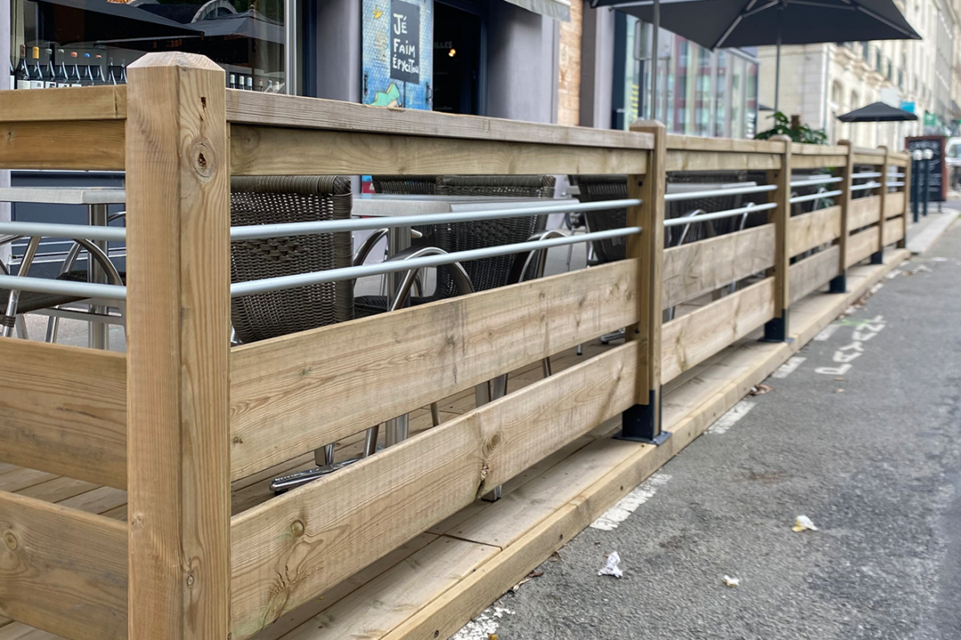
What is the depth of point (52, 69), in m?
7.227
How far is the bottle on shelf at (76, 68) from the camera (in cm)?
742.6
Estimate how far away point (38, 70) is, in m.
7.125
